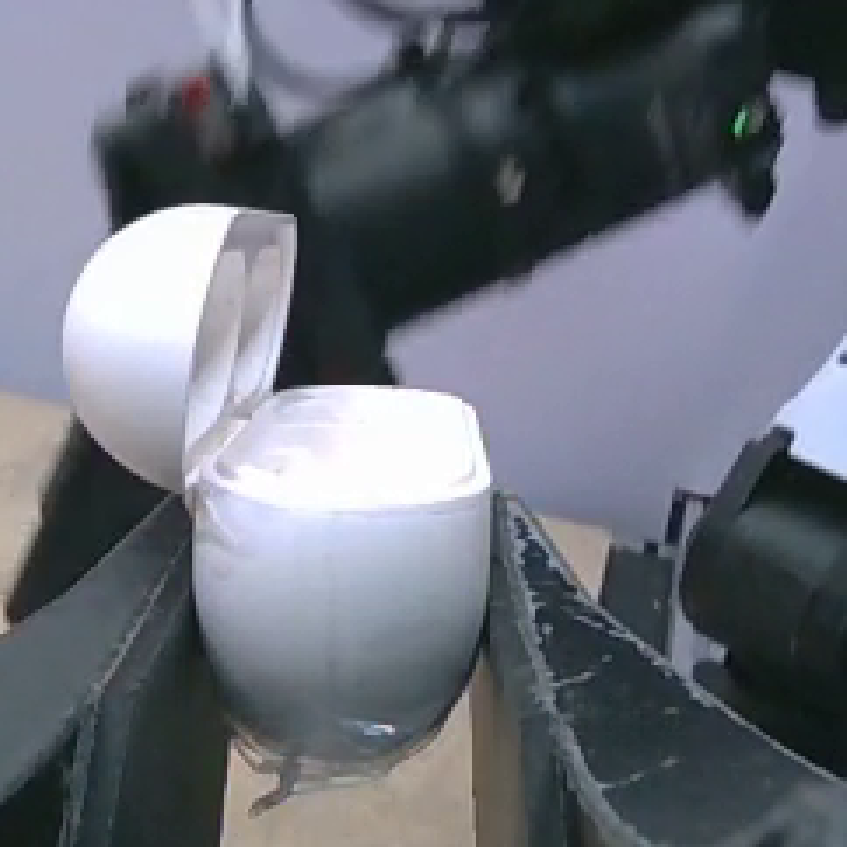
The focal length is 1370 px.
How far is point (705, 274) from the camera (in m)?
0.772
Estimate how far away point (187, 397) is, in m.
0.106
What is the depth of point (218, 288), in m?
0.116
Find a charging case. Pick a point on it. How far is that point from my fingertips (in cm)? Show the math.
Where the fingertips would meet: at (352, 537), depth ≈ 14.8 cm
Charging case: at (341, 502), depth ≈ 10.2 cm
Forward = object depth - fingertip depth = 10.2 - 14.8 = -4.6 cm
Right of the fingertips ≈ 0.2 cm
Down from the fingertips ≈ -1.0 cm
Distance = √(forward² + right² + down²) = √((-4.6)² + 0.2² + (-1.0)²) = 4.7 cm
